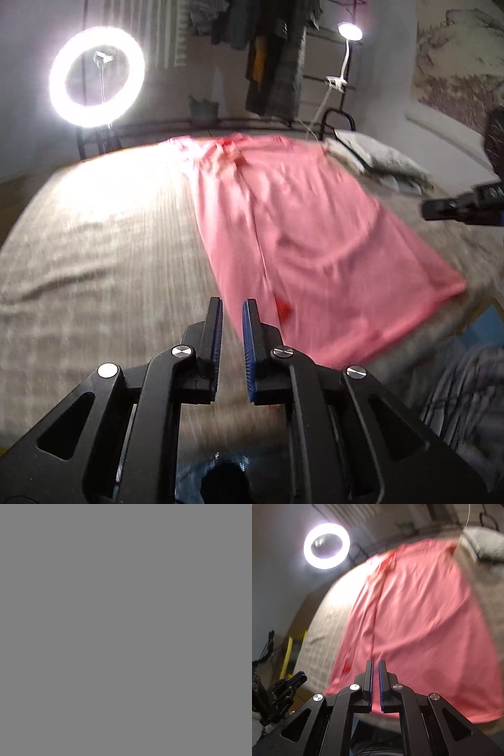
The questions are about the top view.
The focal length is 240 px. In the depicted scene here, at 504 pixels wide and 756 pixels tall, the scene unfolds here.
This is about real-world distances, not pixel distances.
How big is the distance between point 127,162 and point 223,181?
26.0 cm

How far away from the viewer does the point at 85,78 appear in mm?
305

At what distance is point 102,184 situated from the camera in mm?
382

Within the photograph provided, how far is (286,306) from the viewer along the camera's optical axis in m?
0.224

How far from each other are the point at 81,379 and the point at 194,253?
189 millimetres

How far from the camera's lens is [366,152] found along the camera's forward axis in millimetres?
514

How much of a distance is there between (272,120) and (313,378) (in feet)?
4.891

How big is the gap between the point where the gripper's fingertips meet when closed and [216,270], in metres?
0.127

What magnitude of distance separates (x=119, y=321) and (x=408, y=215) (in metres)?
0.520

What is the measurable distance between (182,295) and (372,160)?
0.520 meters

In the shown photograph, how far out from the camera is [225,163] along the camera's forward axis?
44.2 cm

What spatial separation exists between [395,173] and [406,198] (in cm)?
8.0

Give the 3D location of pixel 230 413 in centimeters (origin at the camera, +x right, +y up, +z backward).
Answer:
(-1.4, -12.7, -15.5)

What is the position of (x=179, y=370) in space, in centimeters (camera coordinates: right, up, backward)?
(-2.3, -4.0, -7.0)

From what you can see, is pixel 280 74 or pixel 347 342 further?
pixel 280 74

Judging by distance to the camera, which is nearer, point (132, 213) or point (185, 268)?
point (185, 268)

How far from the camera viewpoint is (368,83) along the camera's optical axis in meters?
1.295

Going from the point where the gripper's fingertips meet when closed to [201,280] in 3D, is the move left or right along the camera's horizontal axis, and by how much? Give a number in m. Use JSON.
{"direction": "left", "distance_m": 0.042}

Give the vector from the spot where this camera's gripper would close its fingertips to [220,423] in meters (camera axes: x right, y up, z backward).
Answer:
(-0.009, -0.102, -0.017)

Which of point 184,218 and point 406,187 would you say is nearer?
point 184,218

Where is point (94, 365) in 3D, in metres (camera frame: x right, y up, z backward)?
(-0.134, -0.102, -0.157)

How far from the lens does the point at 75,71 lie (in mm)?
275

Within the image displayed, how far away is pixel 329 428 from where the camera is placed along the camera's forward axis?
1.93 inches

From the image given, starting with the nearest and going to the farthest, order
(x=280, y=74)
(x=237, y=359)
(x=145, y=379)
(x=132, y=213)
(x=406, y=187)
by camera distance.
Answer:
(x=145, y=379) < (x=237, y=359) < (x=132, y=213) < (x=406, y=187) < (x=280, y=74)

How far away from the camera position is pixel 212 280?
251mm

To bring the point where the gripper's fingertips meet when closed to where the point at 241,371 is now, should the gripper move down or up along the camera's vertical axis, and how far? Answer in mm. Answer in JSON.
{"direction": "down", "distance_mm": 70}

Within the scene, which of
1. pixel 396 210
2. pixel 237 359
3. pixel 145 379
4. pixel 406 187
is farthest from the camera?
pixel 406 187
